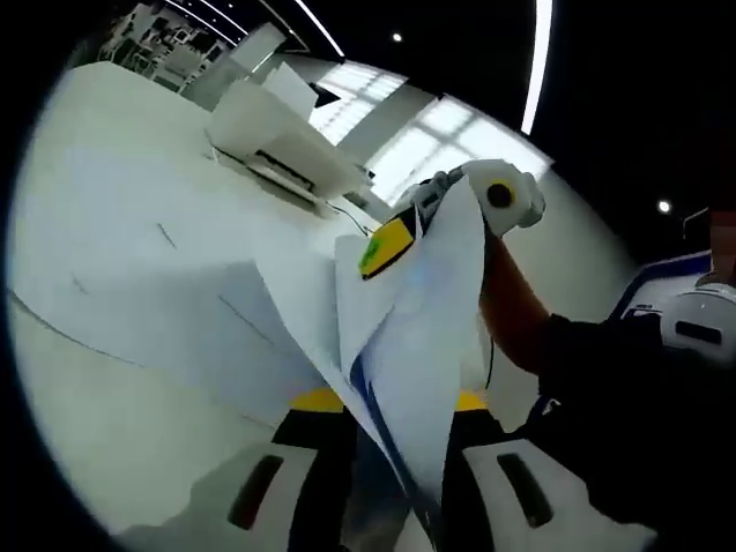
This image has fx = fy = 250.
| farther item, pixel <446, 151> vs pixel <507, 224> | pixel <446, 151> |
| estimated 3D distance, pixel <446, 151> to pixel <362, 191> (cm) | 114 |
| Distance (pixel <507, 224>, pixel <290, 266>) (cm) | 22 |
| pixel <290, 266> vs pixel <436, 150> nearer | pixel <290, 266> |
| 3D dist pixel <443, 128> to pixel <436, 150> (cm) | 37 |
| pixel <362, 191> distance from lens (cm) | 265 |
